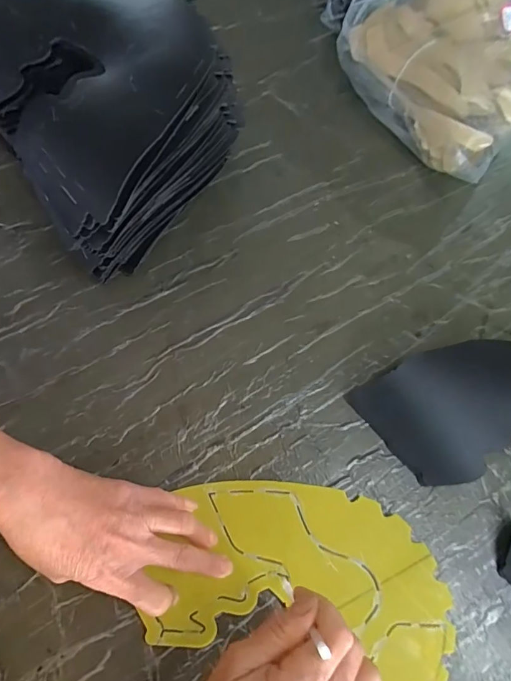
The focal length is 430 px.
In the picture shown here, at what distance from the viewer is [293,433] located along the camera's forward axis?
38.4cm

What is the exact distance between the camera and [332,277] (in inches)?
18.17

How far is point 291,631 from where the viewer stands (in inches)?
9.44

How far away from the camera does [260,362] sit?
412 millimetres

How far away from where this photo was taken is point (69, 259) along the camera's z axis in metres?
0.44

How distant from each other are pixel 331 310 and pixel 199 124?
0.692 ft

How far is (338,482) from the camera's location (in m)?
0.37

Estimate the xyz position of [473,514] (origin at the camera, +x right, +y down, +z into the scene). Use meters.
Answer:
(0.180, 0.146, 0.365)

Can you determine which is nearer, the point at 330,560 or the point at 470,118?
the point at 330,560

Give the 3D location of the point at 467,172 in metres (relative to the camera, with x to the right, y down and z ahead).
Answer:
(0.222, -0.176, 0.494)

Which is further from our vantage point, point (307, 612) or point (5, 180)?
point (5, 180)

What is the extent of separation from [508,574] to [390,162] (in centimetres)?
43.9

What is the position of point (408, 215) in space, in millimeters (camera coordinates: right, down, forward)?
(167, -136, 506)

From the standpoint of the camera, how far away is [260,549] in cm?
33.4

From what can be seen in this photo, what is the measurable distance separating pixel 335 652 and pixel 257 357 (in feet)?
0.80

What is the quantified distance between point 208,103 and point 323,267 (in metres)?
0.19

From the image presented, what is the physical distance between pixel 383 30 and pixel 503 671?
0.64 metres

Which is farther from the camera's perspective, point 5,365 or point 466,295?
point 466,295

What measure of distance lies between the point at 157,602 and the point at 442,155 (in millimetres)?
518

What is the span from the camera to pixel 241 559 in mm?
329

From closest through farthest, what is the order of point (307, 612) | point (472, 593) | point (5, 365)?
point (307, 612)
point (472, 593)
point (5, 365)

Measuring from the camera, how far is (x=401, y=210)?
51.0cm

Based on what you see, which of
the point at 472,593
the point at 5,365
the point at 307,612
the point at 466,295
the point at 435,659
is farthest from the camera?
the point at 466,295
